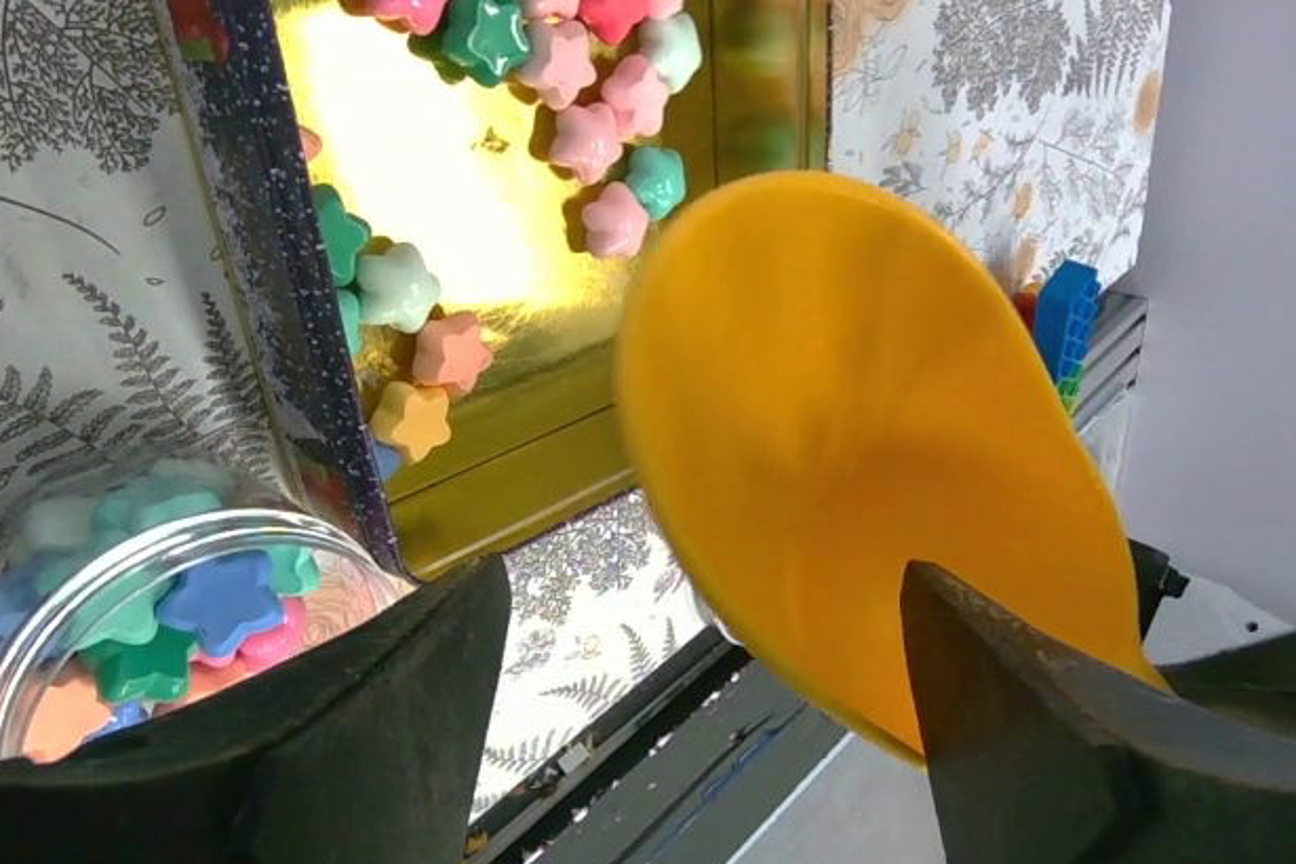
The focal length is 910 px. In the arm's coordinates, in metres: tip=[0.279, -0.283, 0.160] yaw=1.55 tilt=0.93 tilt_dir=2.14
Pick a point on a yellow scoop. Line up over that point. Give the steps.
Yellow scoop: at (850, 435)
Spot straight below the gripper: (291, 382)
Gap right in the picture ≈ 0.042 m
Gap up in the picture ≈ 0.013 m (measured in the arm's xy plane; from this camera angle, the point appears below the landing spot)
Picture right, in the arm's axes = (cos(yaw), sin(yaw)) = (cos(1.55), sin(1.55)) = (0.021, 1.000)
Picture up, in the arm's axes = (-sin(yaw), cos(yaw)) = (-1.000, 0.021)
Move = gap right * picture right + gap up * picture up = 0.042 * (0.021, 1.000) + 0.013 * (-1.000, 0.021) = (-0.012, 0.042) m
Target = tip + move = (0.279, -0.283) + (-0.012, 0.042) = (0.267, -0.241) m
Distance to move = sqrt((-0.012)^2 + 0.042^2) = 0.044 m
Already lined up (within 0.02 m)? 0.044 >= 0.02, so no
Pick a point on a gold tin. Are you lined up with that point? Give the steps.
Gold tin: at (433, 165)
Spot straight below the gripper: (291, 382)
Gap right in the picture ≈ 0.047 m
Gap up in the picture ≈ 0.052 m
Picture right, in the arm's axes = (cos(yaw), sin(yaw)) = (cos(1.55), sin(1.55)) = (0.021, 1.000)
Picture up, in the arm's axes = (-sin(yaw), cos(yaw)) = (-1.000, 0.021)
Move = gap right * picture right + gap up * picture up = 0.047 * (0.021, 1.000) + 0.052 * (-1.000, 0.021) = (-0.051, 0.048) m
Target = tip + move = (0.279, -0.283) + (-0.051, 0.048) = (0.228, -0.235) m
Distance to move = sqrt((-0.051)^2 + 0.048^2) = 0.070 m
Lined up (within 0.02 m)? 0.070 >= 0.02, so no
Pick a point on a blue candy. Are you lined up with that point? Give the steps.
Blue candy: at (222, 603)
Spot straight below the gripper: (291, 382)
Gap right in the picture ≈ -0.043 m
Gap up in the picture ≈ -0.026 m
Picture right, in the arm's axes = (cos(yaw), sin(yaw)) = (cos(1.55), sin(1.55)) = (0.021, 1.000)
Picture up, in the arm's axes = (-sin(yaw), cos(yaw)) = (-1.000, 0.021)
Move = gap right * picture right + gap up * picture up = -0.043 * (0.021, 1.000) + (-0.026) * (-1.000, 0.021) = (0.025, -0.044) m
Target = tip + move = (0.279, -0.283) + (0.025, -0.044) = (0.304, -0.327) m
Distance to move = sqrt(0.025^2 + (-0.044)^2) = 0.051 m
Lined up (within 0.02 m)? 0.051 >= 0.02, so no
